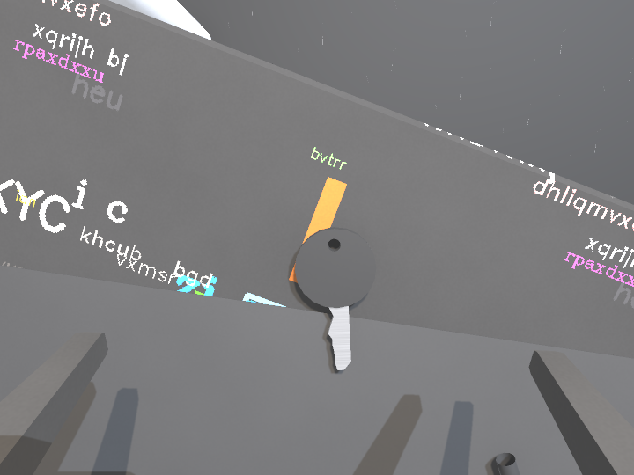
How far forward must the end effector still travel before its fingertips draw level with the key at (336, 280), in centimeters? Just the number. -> 3.6
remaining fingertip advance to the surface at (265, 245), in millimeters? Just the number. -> 43
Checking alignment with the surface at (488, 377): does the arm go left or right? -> right
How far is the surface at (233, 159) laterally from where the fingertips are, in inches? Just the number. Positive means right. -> -1.1
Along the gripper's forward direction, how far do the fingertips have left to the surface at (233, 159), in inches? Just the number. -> 2.0
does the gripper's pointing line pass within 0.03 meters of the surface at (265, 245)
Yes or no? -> yes
